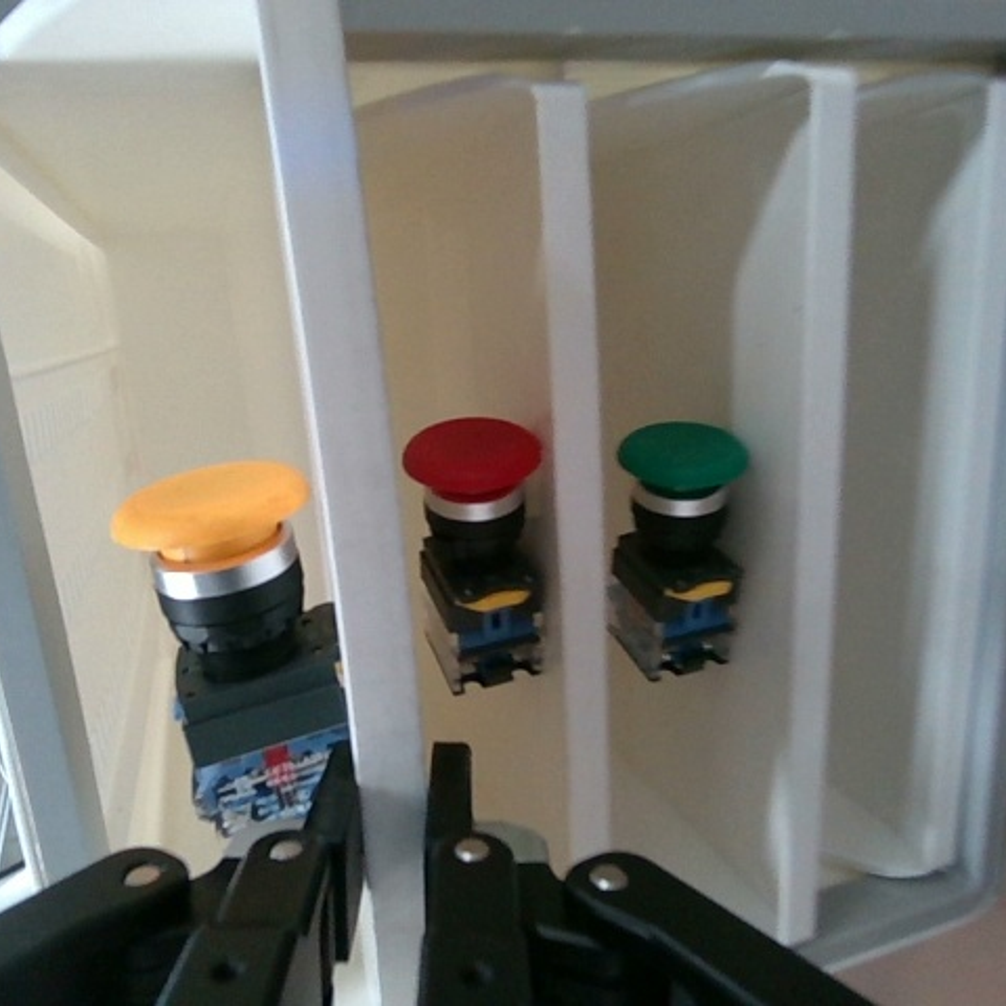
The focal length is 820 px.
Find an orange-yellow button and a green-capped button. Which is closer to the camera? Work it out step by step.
Orange-yellow button: pixel (214, 514), depth ≈ 19.5 cm
Green-capped button: pixel (675, 460), depth ≈ 24.2 cm
Compare the depths: 19.5 < 24.2
Answer: orange-yellow button
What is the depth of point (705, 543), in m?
0.249
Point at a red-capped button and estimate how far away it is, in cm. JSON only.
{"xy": [474, 460], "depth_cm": 22.1}
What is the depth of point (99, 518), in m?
0.282
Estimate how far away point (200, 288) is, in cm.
42.2
